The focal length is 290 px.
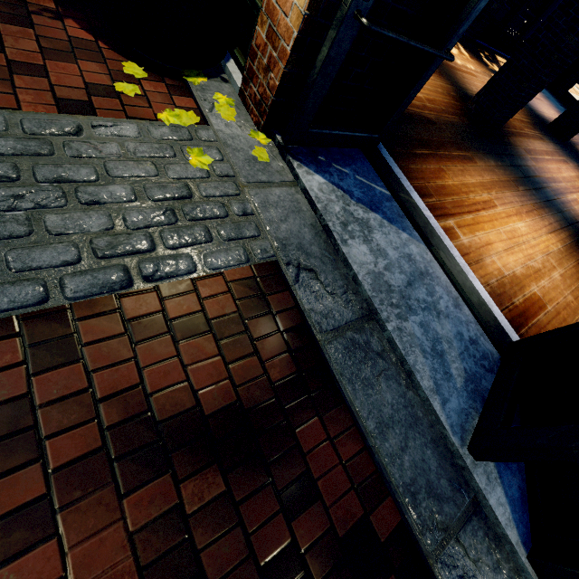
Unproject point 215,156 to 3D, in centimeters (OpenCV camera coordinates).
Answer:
(-55, -100, 217)

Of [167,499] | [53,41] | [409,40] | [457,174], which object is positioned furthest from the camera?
[457,174]

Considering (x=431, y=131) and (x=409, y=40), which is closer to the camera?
(x=409, y=40)

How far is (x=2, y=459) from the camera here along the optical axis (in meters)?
1.05

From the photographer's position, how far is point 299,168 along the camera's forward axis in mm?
2428

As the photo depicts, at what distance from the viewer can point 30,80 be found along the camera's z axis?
6.03 ft

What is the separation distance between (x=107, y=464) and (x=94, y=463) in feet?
0.15

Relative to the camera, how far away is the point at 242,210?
2041 mm

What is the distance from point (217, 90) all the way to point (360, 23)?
4.56 ft

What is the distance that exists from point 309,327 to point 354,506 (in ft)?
3.14

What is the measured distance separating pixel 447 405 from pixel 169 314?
72.0 inches

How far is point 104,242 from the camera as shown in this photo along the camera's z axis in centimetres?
153

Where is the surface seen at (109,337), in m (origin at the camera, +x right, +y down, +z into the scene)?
(-0.85, 0.23, 1.37)

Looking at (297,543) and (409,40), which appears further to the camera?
(409,40)

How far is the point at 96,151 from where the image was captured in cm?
177

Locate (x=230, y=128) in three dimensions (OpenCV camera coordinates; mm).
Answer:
(-491, -1339, 2400)

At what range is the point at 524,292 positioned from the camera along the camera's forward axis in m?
3.11

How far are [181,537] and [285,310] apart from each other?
1165mm

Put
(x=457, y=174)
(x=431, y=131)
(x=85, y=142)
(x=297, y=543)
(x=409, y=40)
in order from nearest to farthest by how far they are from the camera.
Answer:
(x=297, y=543)
(x=85, y=142)
(x=409, y=40)
(x=457, y=174)
(x=431, y=131)

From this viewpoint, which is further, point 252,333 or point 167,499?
point 252,333

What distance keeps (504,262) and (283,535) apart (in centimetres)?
341

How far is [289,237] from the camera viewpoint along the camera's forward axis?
6.91ft

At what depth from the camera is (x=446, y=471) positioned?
1.75 meters
